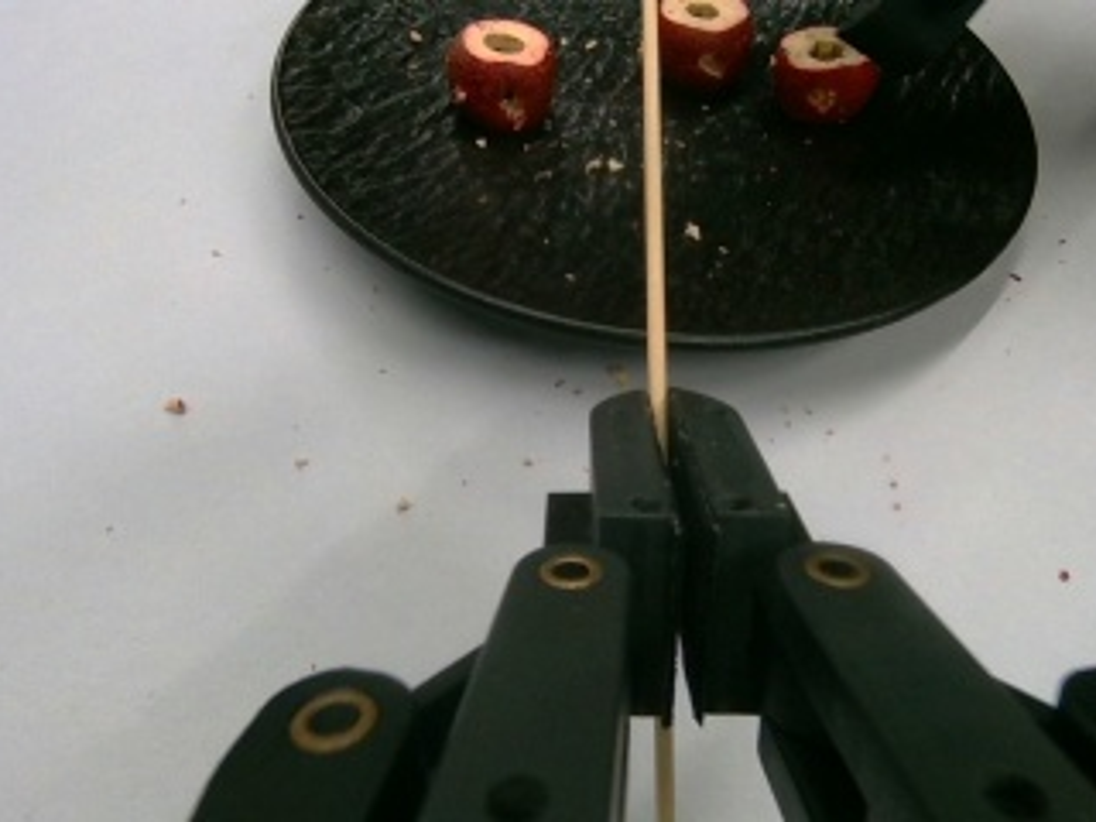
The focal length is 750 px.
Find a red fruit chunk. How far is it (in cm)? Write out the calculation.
Position in the image: (501, 56)
Opposite edges: (450, 77), (556, 77)
Size in the image = 556 - 450 = 106 px
True size ≈ 2.8 cm
Distance from the camera = focal length · true size / size in the image = 750 · 2.8 / 106 = 19.8 cm
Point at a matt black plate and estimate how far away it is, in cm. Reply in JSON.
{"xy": [844, 220], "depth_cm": 19.0}
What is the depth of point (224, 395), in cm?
16.3
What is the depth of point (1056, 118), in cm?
24.6
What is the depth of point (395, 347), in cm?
17.4
